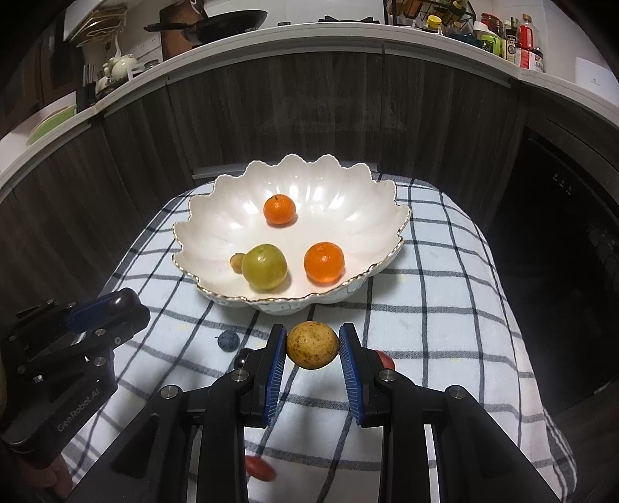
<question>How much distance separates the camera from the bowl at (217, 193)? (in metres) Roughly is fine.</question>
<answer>It's roughly 0.33 metres from the lens.</answer>
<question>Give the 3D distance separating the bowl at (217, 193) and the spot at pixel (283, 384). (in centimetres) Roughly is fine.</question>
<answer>Straight line: 28 centimetres.</answer>
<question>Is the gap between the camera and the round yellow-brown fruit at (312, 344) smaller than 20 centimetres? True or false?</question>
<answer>true</answer>
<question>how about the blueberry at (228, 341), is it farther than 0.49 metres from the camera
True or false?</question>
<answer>false</answer>
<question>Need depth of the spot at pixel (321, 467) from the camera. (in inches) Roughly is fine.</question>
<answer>Close to 6 inches.</answer>
